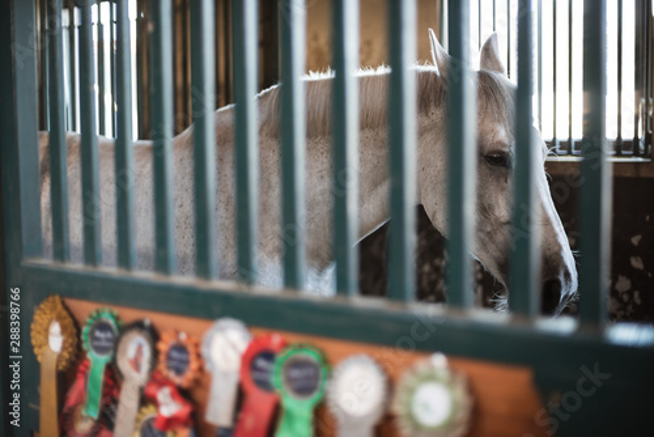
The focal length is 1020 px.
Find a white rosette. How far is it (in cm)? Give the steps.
Location: (224, 368)
Edges: (220, 427), (226, 317)
Span in pixels = √((226 - 220)² + (427 - 317)²) = 110 px
True span ≈ 22.3 cm
Distance from the camera = focal length × true span / span in pixels = 1020 × 22.3 / 110 = 206.8 cm
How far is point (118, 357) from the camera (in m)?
2.25
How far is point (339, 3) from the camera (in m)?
1.97
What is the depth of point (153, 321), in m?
2.20
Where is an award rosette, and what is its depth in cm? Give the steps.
Location: (98, 353)
Edges: (90, 416), (105, 308)
Span in pixels = √((105 - 90)² + (416 - 308)²) = 109 px
True span ≈ 24.6 cm
Distance from the camera = focal length × true span / span in pixels = 1020 × 24.6 / 109 = 230.2 cm
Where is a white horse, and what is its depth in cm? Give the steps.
Location: (323, 178)
Edges: (45, 194), (543, 170)
Span in pixels = √((543 - 45)² + (194 - 170)²) = 499 px
True span ≈ 139.3 cm
Distance from the camera = focal length × true span / span in pixels = 1020 × 139.3 / 499 = 284.7 cm
